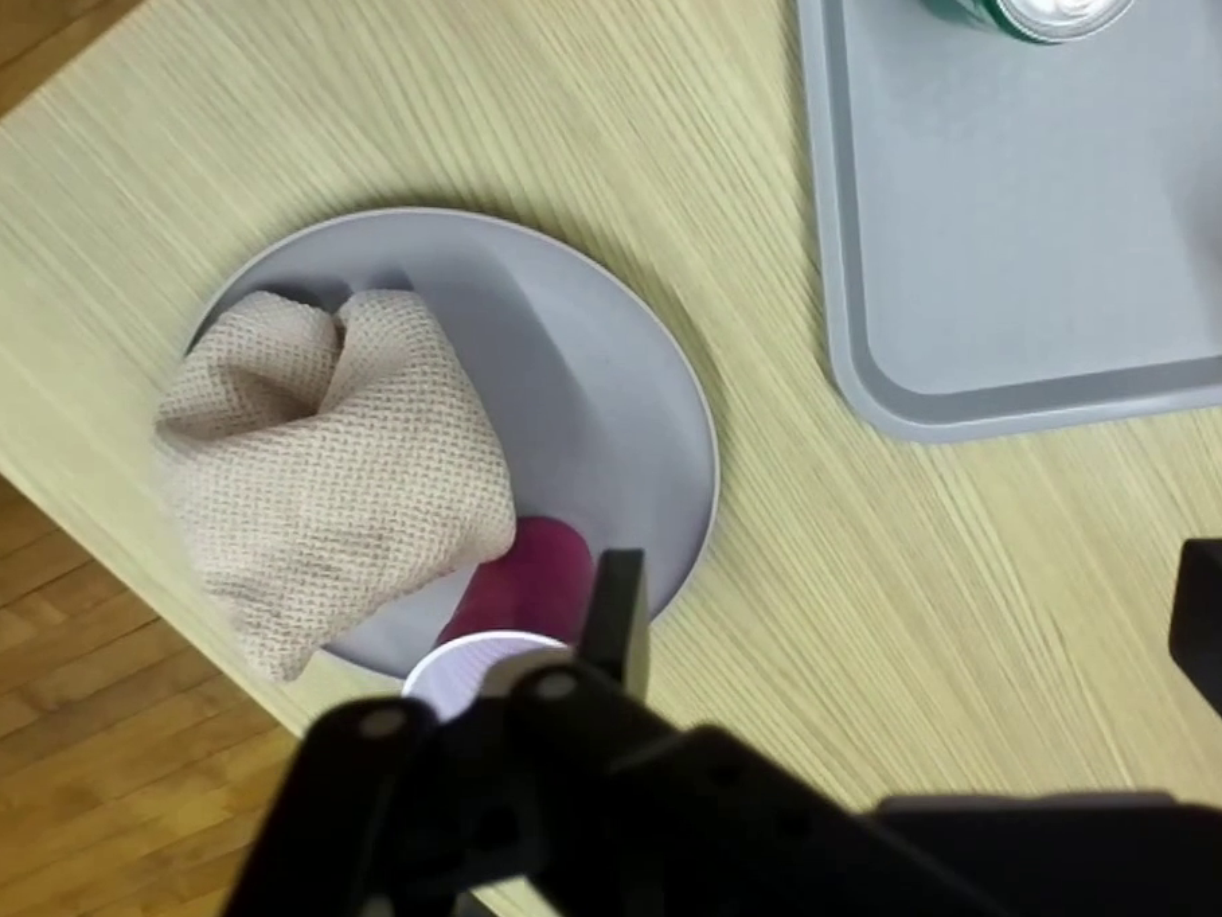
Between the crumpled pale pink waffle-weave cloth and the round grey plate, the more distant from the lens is the round grey plate.
